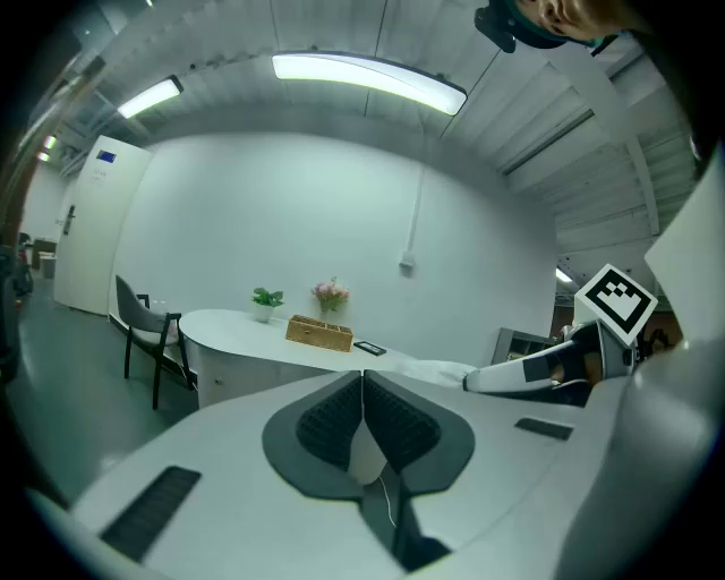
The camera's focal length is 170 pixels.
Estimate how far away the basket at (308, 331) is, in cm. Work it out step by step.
Actual size ≈ 32.0 cm
Edges: (287, 326), (351, 342)
Size in the image = √((351 − 287)² + (342 − 326)²) = 66 px
Distance = focal length × actual size ÷ size in the image = 170 × 32.0 ÷ 66 = 82.4 cm
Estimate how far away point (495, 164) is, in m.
1.338
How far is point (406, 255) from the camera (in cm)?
118.1
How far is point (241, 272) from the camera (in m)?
1.077
